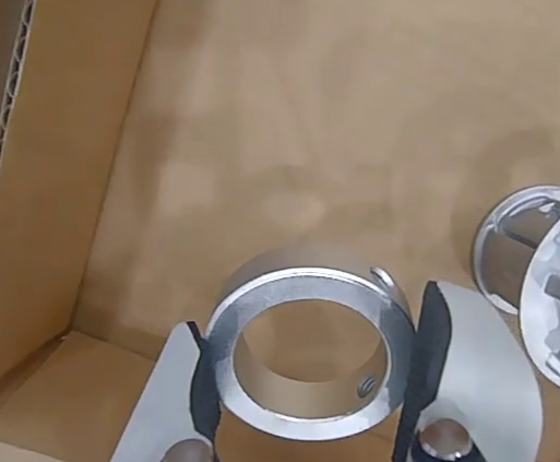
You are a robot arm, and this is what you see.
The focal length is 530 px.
distance from camera to the surface at 123,387?
[A] 0.297 m
[B] 0.524 m
[C] 0.168 m
[D] 0.095 m
[C]
Find the depth of the surface at 526,445.
[A] 0.085 m
[B] 0.044 m
[A]
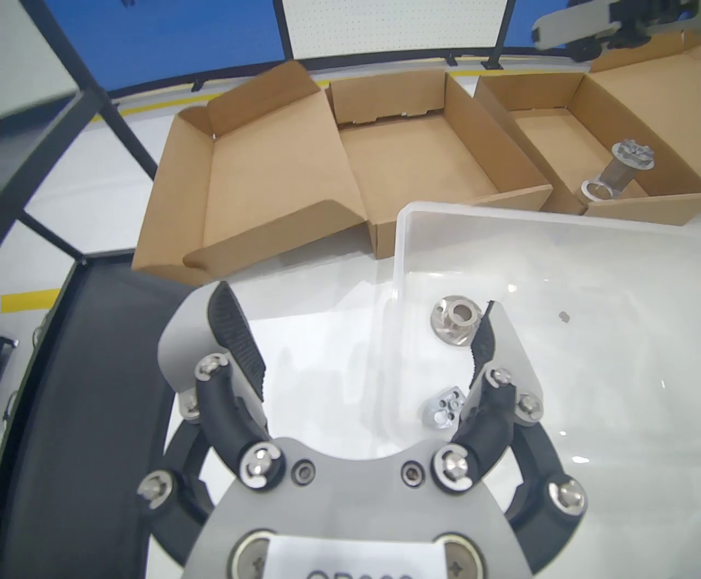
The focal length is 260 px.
distance from camera to the surface at 184,443?
[A] 0.143 m
[B] 0.079 m
[C] 0.044 m
[D] 0.258 m
[B]
Find the depth of the surface at 165,251.
[A] 0.119 m
[B] 0.078 m
[C] 0.183 m
[D] 0.281 m
[D]
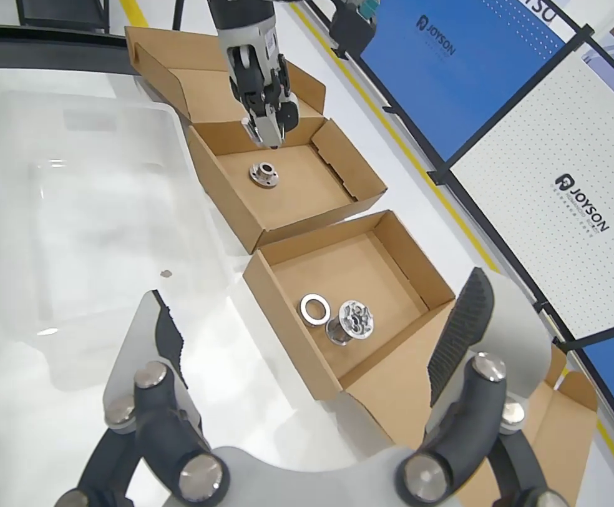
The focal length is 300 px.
distance from camera to the surface at 472,204?
[A] 5.528 m
[B] 10.441 m
[C] 1.549 m
[D] 2.926 m
[C]
Find the depth of the surface at 136,382.
[A] 0.046 m
[B] 0.080 m
[C] 0.015 m
[D] 0.026 m
[B]
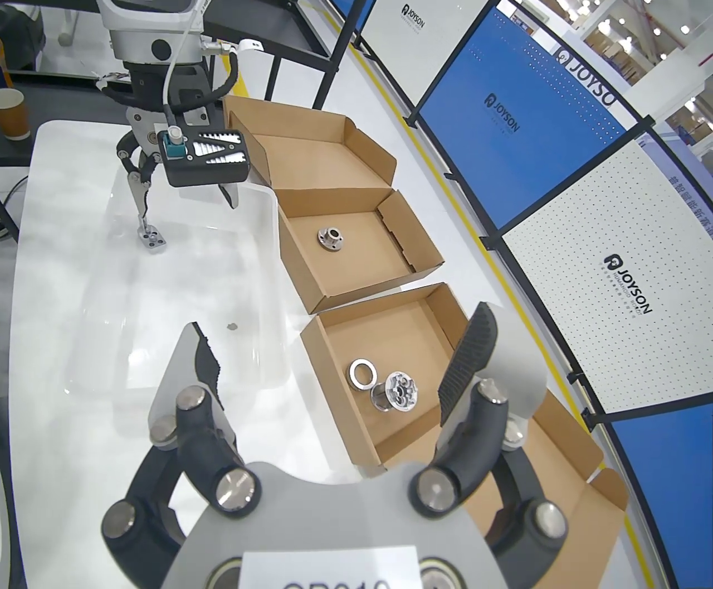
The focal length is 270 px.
distance from camera to the surface at 625,295?
[A] 2.114 m
[B] 3.676 m
[C] 1.215 m
[C]
Find the depth of the surface at 126,281.
[A] 0.332 m
[B] 0.196 m
[A]
